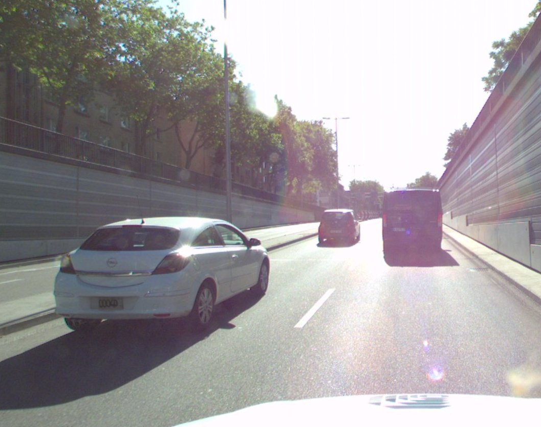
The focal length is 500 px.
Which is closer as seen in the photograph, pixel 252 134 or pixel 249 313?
pixel 249 313

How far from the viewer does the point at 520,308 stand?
6834 mm

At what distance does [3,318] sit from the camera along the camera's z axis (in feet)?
25.7

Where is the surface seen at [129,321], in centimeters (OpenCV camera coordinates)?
(-135, 110, 576)

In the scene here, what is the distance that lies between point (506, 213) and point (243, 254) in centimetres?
799

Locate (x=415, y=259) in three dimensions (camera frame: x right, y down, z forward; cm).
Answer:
(433, 137, 1410)

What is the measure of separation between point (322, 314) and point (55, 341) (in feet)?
10.6

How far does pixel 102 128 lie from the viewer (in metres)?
51.4

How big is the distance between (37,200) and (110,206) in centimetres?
462

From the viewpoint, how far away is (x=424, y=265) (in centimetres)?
1254

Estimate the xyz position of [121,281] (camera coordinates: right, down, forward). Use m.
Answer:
(-1.44, 0.70, 5.83)

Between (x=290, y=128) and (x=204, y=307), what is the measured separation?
63390 mm

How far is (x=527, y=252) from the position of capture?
10055mm

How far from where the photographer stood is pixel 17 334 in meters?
7.24

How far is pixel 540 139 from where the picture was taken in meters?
8.82

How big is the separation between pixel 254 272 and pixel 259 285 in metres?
0.41

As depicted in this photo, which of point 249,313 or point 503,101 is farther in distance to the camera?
point 503,101

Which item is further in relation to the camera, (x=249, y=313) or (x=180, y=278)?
(x=249, y=313)

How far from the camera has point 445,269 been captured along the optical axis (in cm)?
1159

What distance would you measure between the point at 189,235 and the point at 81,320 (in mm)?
1550

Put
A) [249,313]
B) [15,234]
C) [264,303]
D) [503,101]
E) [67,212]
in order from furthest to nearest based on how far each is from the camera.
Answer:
[67,212] > [15,234] > [503,101] > [264,303] > [249,313]

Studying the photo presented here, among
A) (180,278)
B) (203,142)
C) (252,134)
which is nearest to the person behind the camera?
(180,278)

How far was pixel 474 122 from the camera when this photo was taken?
765 inches
